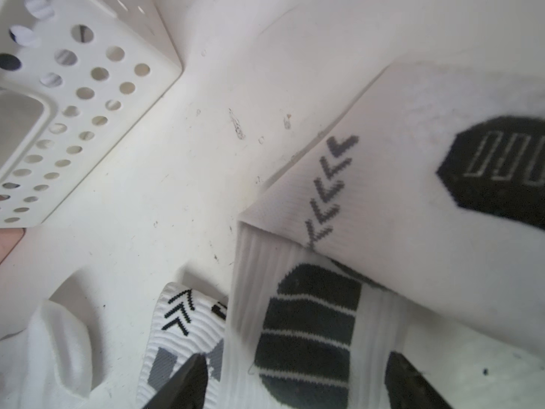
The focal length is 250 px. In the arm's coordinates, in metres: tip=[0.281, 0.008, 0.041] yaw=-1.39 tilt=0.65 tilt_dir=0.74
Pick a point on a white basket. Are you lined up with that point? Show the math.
White basket: pixel (92, 55)
Going straight down, the gripper lands at: (304, 355)
Error right in the image: about -0.105 m
Error up in the image: about 0.130 m
Image right, in the arm's axes = (cos(yaw), sin(yaw)) = (cos(-1.39), sin(-1.39)) = (0.180, -0.984)
Image up, in the arm's axes = (-sin(yaw), cos(yaw)) = (0.984, 0.180)
Move = error right * image right + error up * image up = -0.105 * (0.180, -0.984) + 0.130 * (0.984, 0.180) = (0.109, 0.127) m
Goal = tip + move = (0.281, 0.008) + (0.109, 0.127) = (0.390, 0.135) m
Distance to move = sqrt(0.109^2 + 0.127^2) = 0.167 m
Lined up (within 0.02 m)? 0.167 >= 0.02, so no
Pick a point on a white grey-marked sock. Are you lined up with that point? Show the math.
White grey-marked sock: pixel (190, 317)
Going straight down, the gripper lands at: (304, 355)
Error right in the image: about -0.073 m
Error up in the image: about 0.003 m
Image right, in the arm's axes = (cos(yaw), sin(yaw)) = (cos(-1.39), sin(-1.39)) = (0.180, -0.984)
Image up, in the arm's axes = (-sin(yaw), cos(yaw)) = (0.984, 0.180)
Move = error right * image right + error up * image up = -0.073 * (0.180, -0.984) + 0.003 * (0.984, 0.180) = (-0.010, 0.072) m
Goal = tip + move = (0.281, 0.008) + (-0.010, 0.072) = (0.271, 0.080) m
Distance to move = sqrt((-0.010)^2 + 0.072^2) = 0.073 m
Lined up (within 0.02 m)? 0.073 >= 0.02, so no
